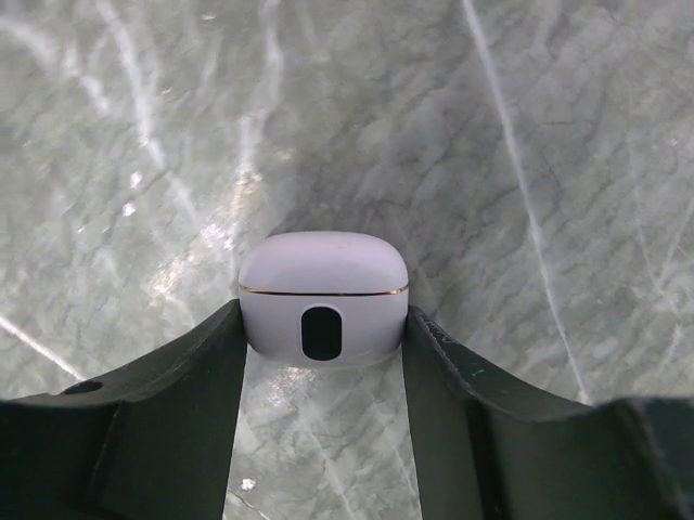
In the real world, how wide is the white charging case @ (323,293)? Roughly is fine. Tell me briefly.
I'd put it at 2 inches.

